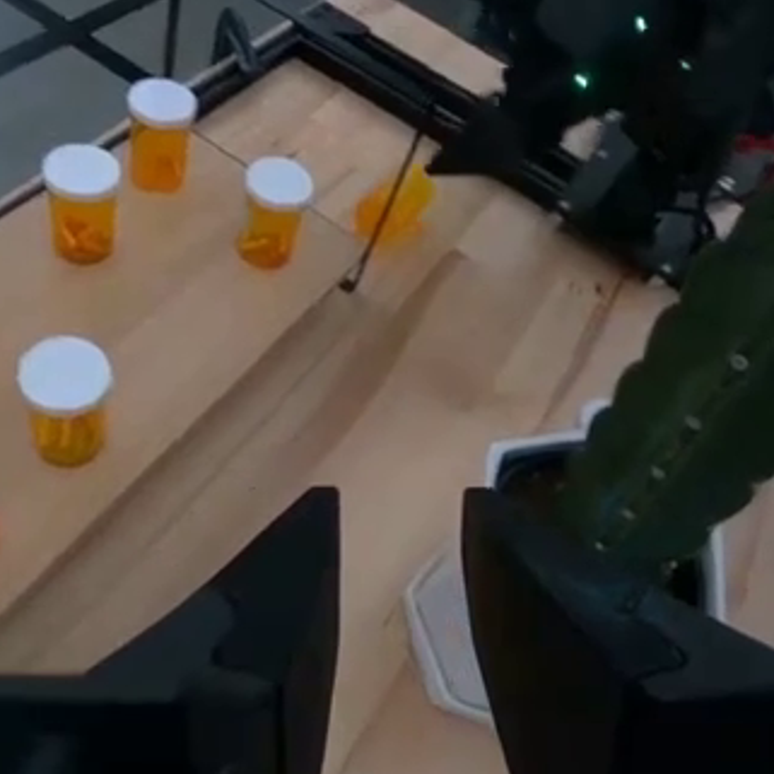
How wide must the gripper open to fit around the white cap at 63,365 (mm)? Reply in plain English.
Looks like 42mm.
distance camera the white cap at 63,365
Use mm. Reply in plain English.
The camera is 393mm from the white cap at 63,365.
